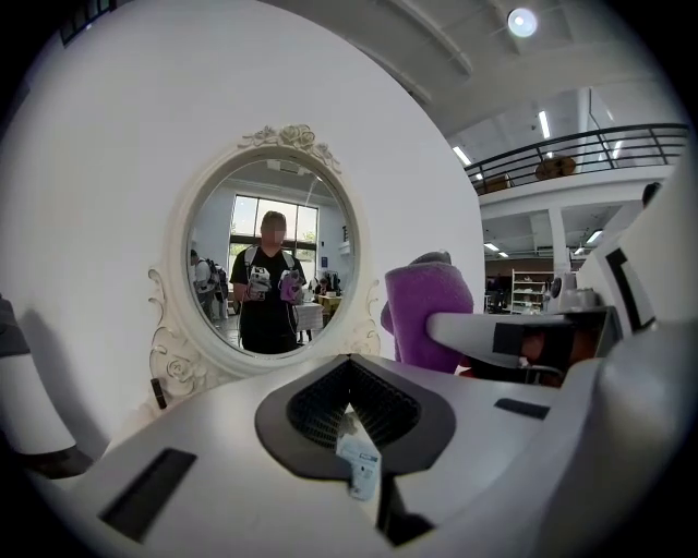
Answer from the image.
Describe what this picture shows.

A fisheye view over a pale gripper shows an ornate mirror reflecting a person in dark clothes who holds a device in each hand, with a purple object to the right and a large indoor space with an upper railing behind.

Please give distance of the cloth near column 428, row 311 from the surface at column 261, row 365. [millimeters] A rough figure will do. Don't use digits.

three hundred ninety-eight millimetres

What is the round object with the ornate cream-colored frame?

It is a mirror.

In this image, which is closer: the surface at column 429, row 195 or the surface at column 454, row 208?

the surface at column 429, row 195

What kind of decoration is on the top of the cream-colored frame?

It has carved flowers and leaf-like scrolls.

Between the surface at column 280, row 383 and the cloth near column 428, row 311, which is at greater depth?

the cloth near column 428, row 311

